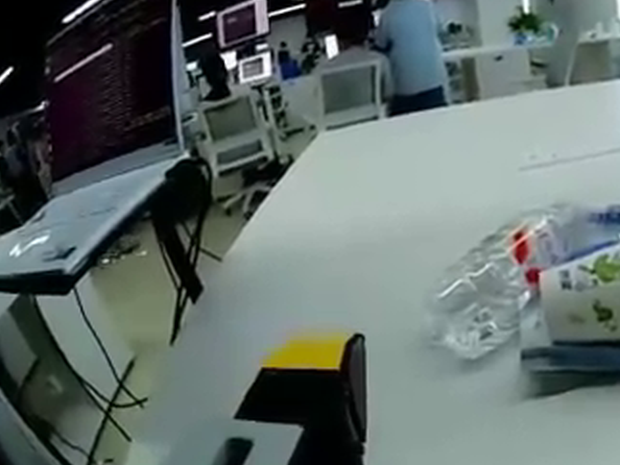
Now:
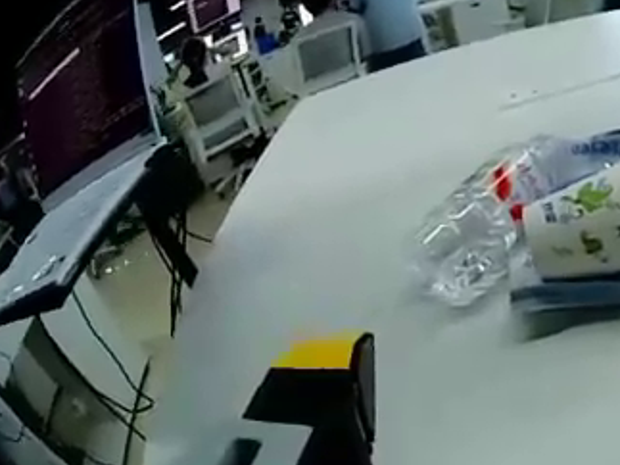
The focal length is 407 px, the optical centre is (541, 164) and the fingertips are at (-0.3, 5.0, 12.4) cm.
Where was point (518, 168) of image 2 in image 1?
[536, 234]
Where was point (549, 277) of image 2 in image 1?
[560, 341]
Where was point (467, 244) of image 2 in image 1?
[480, 301]
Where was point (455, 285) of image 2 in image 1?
[467, 339]
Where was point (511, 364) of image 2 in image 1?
[519, 418]
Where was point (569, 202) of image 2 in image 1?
[585, 272]
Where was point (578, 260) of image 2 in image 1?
[589, 327]
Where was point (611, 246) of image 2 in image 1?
out of view
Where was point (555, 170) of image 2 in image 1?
[571, 237]
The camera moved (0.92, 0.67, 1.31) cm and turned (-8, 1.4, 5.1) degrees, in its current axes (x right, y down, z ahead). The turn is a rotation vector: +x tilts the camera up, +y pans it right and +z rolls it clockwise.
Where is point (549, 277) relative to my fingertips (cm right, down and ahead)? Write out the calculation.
Same point in image 1: (560, 341)
Lens distortion: too large to triangulate
Depth by eye: about 23.5 cm
Right of the camera: about 0.5 cm
Down from the camera: about 6.7 cm
From the fingertips = (right, down, depth) - fingertips = (0.5, 6.7, 23.5) - (-0.3, 5.0, 12.4) = (0.8, 1.7, 11.1) cm
Between the fingers? no
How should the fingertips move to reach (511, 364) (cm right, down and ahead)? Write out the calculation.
Same point in image 1: (519, 418)
Lens distortion: too large to triangulate
Depth by eye: about 21.9 cm
Right of the camera: about -1.7 cm
Down from the camera: about 11.8 cm
From the fingertips = (right, down, depth) - fingertips = (-1.7, 11.8, 21.9) - (-0.3, 5.0, 12.4) = (-1.4, 6.8, 9.5) cm
Between the fingers? no
